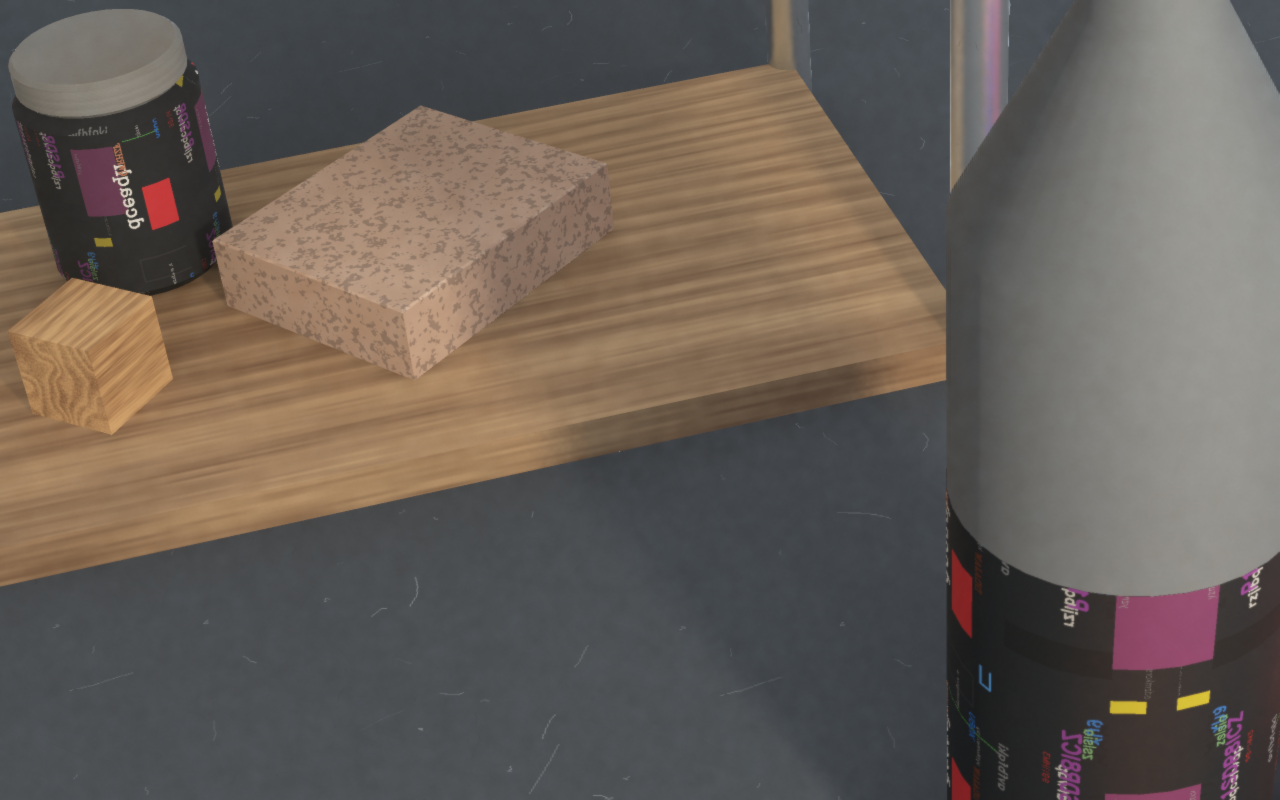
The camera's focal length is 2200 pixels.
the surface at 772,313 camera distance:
865 millimeters
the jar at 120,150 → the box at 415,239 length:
121 millimeters
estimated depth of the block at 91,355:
815 millimeters
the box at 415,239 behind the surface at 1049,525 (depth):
361 millimeters
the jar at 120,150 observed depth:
868 millimeters
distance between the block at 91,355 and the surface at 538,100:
316 millimeters
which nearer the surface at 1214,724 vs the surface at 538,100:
The surface at 1214,724
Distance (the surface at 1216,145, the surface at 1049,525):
98 millimeters
